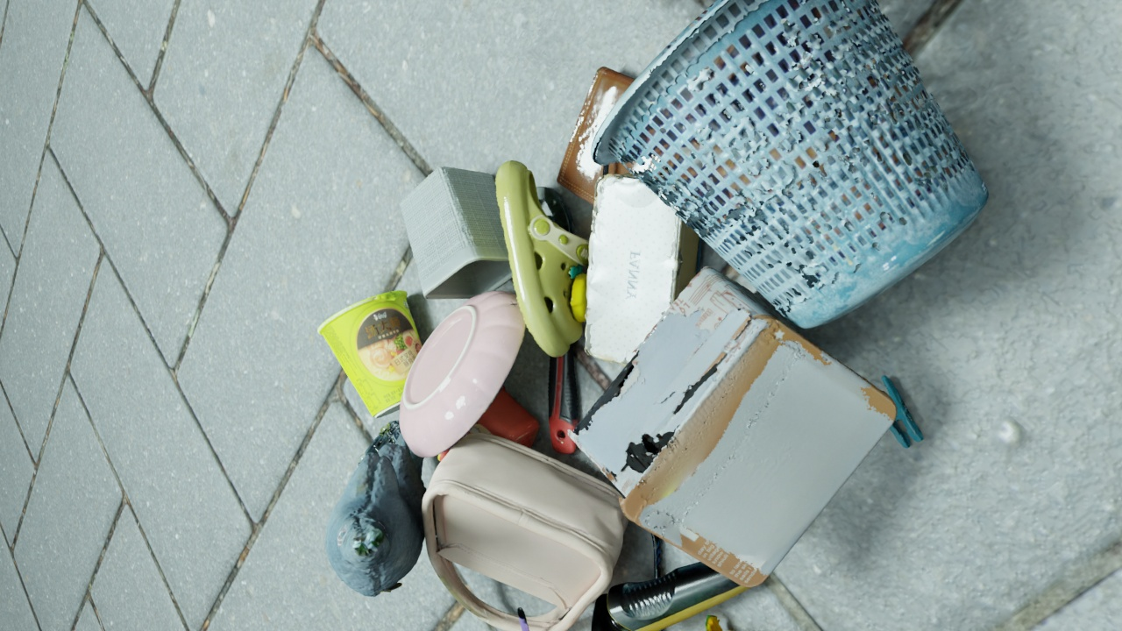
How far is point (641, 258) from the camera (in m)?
0.68
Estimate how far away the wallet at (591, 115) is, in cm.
74.3
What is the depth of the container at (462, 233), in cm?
84.5
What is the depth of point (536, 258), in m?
0.71
